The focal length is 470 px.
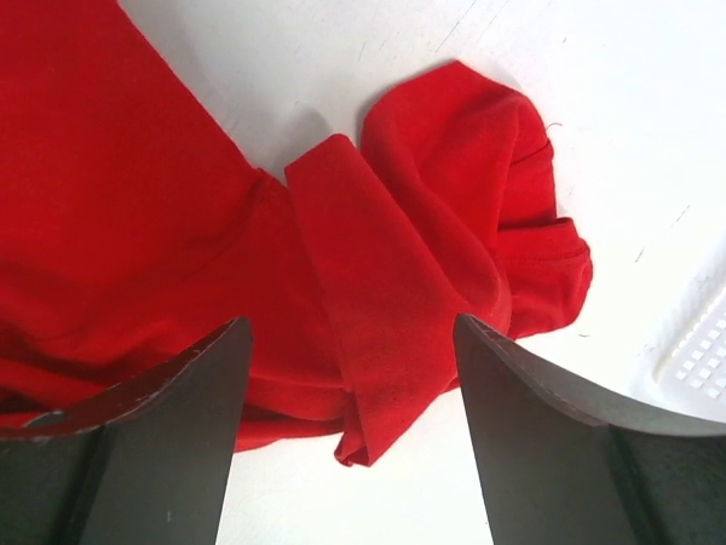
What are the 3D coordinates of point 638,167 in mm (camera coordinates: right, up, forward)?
(172, 65, 295)

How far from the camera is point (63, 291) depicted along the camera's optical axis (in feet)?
0.544

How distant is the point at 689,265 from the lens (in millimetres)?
366

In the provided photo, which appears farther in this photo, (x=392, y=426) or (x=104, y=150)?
(x=392, y=426)

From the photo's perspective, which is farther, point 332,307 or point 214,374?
point 332,307

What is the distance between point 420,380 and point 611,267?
0.213m

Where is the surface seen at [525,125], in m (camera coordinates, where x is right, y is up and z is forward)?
(0.075, 0.068, 0.219)

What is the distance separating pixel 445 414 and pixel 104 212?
23.0 cm

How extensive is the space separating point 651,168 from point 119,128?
303 millimetres

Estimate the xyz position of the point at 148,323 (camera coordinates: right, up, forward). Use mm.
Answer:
(-81, -19, 175)

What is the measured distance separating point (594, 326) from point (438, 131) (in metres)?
0.210

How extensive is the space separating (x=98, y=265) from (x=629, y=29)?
280mm

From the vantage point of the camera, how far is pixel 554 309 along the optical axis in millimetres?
266

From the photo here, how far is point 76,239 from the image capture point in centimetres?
16.4

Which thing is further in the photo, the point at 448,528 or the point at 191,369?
the point at 448,528

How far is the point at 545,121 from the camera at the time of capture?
0.248 m

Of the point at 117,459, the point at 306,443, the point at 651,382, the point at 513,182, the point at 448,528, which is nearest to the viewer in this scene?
the point at 117,459

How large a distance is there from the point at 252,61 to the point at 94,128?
2.40 inches

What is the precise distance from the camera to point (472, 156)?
0.685ft

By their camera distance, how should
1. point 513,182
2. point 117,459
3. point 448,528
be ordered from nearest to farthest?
point 117,459 → point 513,182 → point 448,528

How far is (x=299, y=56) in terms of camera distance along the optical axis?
182 millimetres

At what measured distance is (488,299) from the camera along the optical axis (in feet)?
0.600

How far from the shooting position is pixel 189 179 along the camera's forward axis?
17.4 cm
